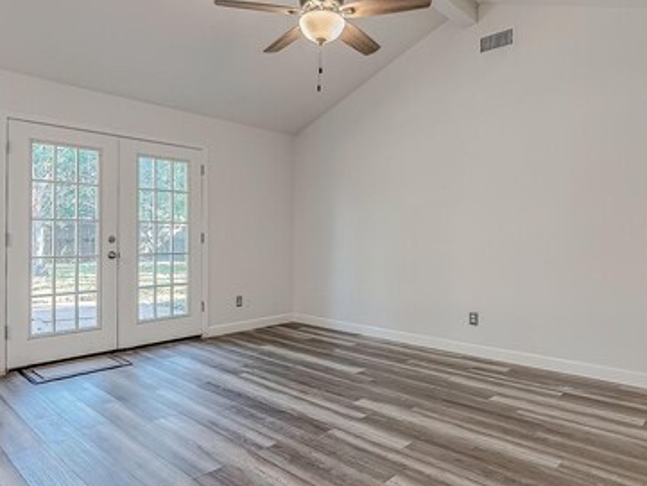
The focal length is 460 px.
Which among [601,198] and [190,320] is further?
[190,320]

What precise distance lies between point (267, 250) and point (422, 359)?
2517 mm

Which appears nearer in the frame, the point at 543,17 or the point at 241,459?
the point at 241,459

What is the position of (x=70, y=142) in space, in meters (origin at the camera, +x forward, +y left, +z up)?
(4.16, 2.36, 0.94)

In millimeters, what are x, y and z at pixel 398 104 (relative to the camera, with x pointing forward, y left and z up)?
(5097, -808, 1519)

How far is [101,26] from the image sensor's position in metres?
3.55

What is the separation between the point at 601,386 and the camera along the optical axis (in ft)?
12.3

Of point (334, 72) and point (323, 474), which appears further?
point (334, 72)

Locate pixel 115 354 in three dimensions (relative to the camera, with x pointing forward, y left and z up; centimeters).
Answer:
(448, 206, -109)

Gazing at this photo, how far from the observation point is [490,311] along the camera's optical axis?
14.7 ft

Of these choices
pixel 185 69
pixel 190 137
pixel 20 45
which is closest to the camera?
pixel 20 45

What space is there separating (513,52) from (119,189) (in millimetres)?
3968

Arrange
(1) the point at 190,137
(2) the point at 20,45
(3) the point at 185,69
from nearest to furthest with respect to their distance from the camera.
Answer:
(2) the point at 20,45
(3) the point at 185,69
(1) the point at 190,137

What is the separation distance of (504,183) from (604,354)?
1.63 meters

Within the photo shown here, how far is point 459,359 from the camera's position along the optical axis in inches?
175

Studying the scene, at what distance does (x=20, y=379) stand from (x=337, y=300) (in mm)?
3384

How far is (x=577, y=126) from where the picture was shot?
13.0 feet

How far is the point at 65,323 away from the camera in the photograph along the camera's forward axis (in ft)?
13.8

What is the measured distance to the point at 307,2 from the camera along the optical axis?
8.94 ft

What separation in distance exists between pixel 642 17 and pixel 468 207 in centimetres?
196

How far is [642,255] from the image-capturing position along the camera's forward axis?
370 cm

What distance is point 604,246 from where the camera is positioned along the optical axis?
152 inches

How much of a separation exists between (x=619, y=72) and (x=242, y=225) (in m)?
4.04
